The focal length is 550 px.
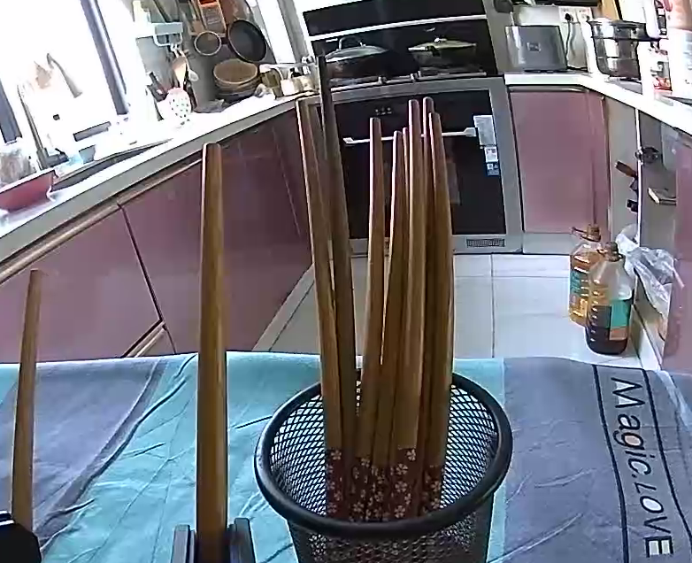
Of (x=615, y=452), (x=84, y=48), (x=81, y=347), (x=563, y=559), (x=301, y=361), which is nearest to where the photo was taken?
(x=563, y=559)

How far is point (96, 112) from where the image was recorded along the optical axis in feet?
6.669

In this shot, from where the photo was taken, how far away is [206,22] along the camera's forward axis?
2492 mm

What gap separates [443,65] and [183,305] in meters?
1.607

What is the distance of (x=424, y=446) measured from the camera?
0.191 meters

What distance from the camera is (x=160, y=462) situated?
0.311 metres

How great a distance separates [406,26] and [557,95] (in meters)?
0.755

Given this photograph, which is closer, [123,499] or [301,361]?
[123,499]

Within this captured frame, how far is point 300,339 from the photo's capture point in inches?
74.97

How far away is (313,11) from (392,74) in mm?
573

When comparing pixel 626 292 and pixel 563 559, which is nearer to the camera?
pixel 563 559

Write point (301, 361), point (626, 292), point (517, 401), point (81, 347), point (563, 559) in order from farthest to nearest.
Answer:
point (626, 292), point (81, 347), point (301, 361), point (517, 401), point (563, 559)

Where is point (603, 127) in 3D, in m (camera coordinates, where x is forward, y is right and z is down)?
(1.886, 1.012, -0.629)

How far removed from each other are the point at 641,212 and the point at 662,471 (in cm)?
148.7

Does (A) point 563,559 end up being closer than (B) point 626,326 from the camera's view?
Yes

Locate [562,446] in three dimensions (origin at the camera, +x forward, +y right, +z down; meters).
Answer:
(0.274, 0.123, 0.082)

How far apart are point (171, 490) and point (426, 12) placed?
2.572m

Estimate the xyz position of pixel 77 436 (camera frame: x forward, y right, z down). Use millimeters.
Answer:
(347, -193, 109)

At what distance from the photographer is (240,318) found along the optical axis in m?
1.662

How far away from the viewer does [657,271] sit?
136.2cm

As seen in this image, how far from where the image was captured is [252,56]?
103.91 inches

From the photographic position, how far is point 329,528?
0.140 metres

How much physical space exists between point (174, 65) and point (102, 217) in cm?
149.6
